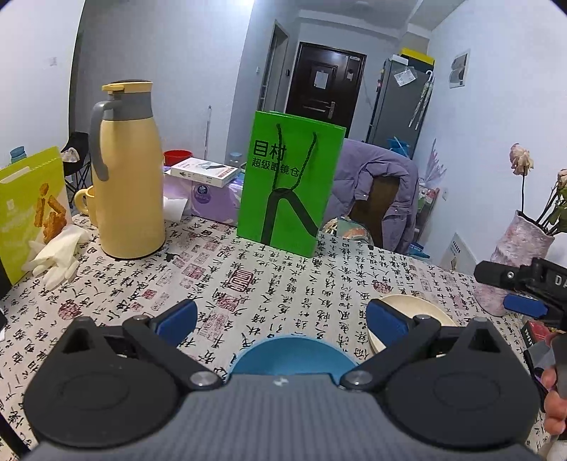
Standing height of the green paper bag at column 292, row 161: 0.261 metres
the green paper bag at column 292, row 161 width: 0.170 metres
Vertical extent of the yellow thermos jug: 0.300 metres
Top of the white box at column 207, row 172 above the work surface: 0.124 metres
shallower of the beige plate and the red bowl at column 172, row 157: the beige plate
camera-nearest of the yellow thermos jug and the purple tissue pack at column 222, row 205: the yellow thermos jug
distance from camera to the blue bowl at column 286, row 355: 0.282 metres
